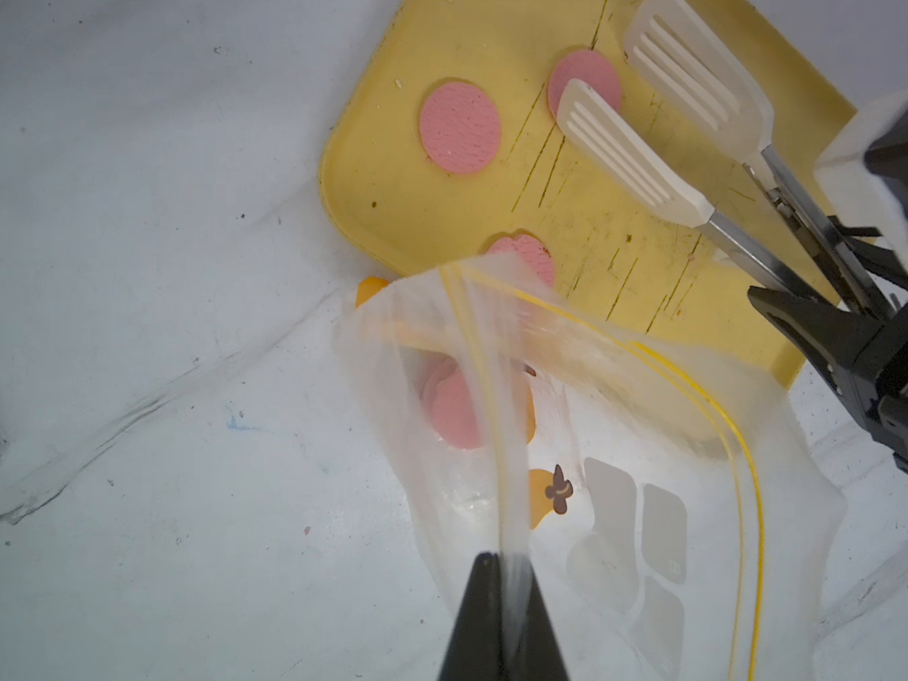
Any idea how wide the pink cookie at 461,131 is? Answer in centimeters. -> Around 4.2cm
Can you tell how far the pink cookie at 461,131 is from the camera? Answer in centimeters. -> Around 23.0cm
